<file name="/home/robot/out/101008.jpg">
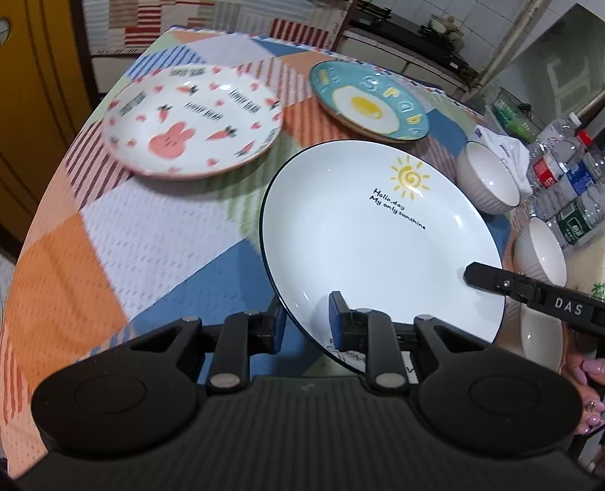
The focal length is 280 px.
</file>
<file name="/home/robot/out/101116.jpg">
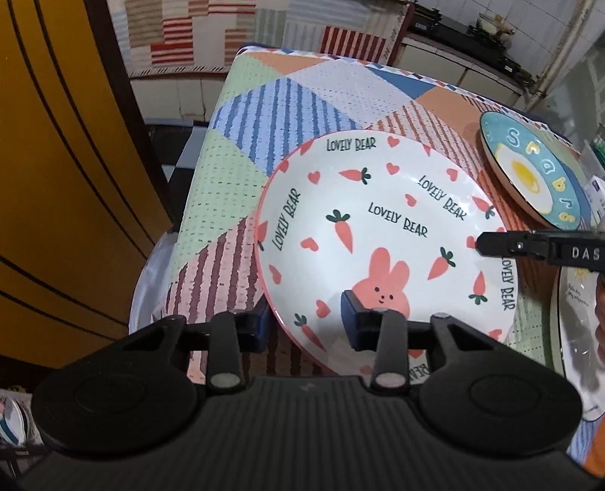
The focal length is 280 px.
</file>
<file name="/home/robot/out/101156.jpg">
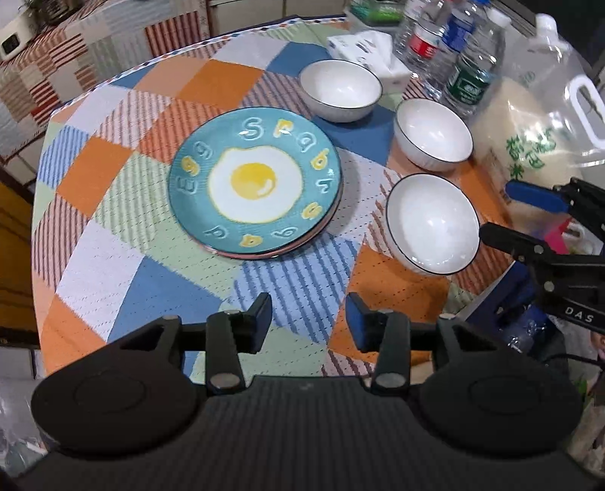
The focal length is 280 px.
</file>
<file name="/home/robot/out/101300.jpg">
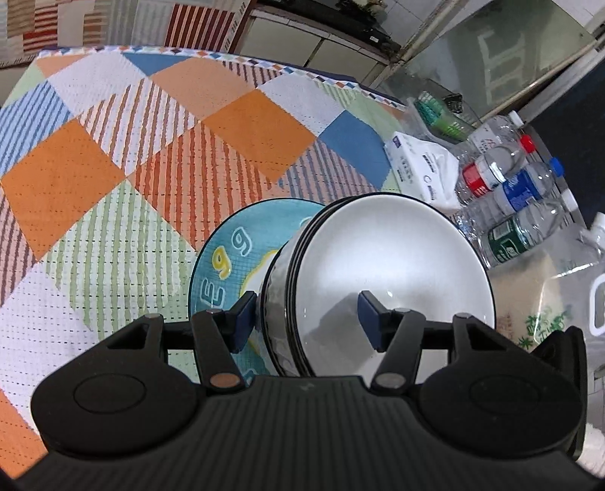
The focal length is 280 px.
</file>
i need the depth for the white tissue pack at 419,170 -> Close to 0.393 m.
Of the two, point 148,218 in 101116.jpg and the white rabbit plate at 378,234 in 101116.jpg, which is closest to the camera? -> The white rabbit plate at 378,234 in 101116.jpg, by the look of it.
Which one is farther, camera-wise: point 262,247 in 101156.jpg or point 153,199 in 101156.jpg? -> Point 153,199 in 101156.jpg, by depth.
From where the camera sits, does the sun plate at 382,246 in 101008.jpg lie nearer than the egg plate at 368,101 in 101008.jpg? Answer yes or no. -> yes
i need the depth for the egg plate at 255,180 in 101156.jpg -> It's roughly 0.330 m from the lens.
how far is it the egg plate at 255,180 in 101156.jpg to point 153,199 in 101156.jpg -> About 0.147 m, straight-line.
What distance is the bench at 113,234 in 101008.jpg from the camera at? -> Roughly 0.209 m from the viewpoint.
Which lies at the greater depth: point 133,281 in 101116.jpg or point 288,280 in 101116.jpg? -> The more distant is point 133,281 in 101116.jpg.
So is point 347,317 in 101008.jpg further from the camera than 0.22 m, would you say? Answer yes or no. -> no
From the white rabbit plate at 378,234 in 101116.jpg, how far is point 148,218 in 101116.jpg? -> Just about 0.381 m.
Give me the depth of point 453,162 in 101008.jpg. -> I'd estimate 0.417 m.
